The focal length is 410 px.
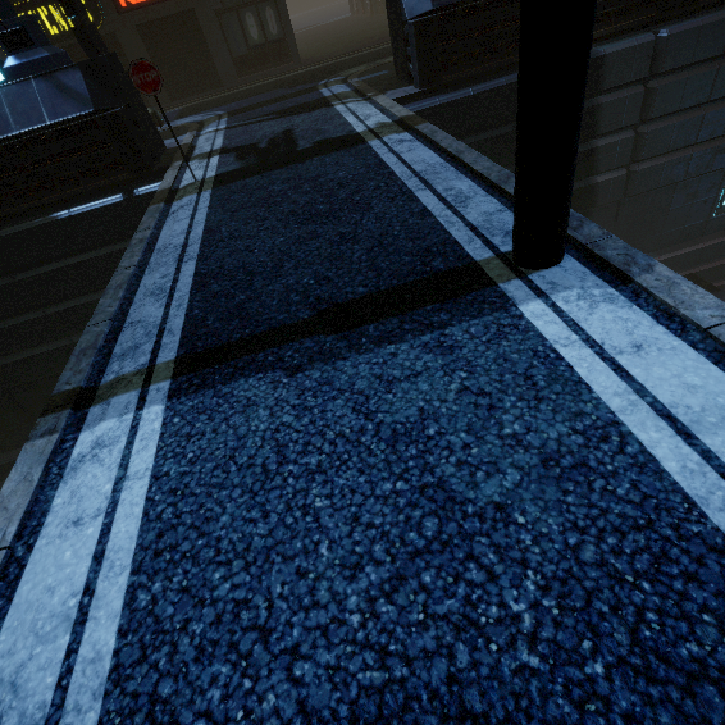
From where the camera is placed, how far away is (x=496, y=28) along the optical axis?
29.6 feet

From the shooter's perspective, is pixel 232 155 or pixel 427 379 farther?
pixel 232 155

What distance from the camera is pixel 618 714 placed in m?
1.38

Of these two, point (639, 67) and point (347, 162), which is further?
point (639, 67)

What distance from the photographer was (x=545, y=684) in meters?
1.47

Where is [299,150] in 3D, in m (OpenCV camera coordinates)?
(-1.16, -3.90, 7.71)

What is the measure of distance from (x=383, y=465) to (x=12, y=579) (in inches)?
87.9

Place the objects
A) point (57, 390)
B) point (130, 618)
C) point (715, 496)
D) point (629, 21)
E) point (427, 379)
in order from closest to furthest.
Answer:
point (715, 496) < point (130, 618) < point (427, 379) < point (57, 390) < point (629, 21)

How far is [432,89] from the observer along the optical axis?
9172 mm

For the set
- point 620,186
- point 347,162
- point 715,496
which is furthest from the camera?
point 620,186

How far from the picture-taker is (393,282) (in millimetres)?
3713

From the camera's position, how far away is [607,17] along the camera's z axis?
9223 mm

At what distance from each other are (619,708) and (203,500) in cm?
215

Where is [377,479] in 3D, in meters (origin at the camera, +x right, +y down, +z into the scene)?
(0.08, 0.66, 2.27)

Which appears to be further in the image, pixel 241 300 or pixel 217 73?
pixel 217 73

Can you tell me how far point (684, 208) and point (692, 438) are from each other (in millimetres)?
13807

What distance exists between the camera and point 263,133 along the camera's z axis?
9.41 meters

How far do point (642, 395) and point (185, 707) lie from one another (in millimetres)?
2705

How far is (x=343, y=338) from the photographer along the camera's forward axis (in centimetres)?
327

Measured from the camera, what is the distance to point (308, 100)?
1122cm

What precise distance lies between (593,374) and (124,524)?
2.95 m

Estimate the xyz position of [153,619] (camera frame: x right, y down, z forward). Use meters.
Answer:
(-1.02, 1.25, 1.97)

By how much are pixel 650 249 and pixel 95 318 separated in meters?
14.9
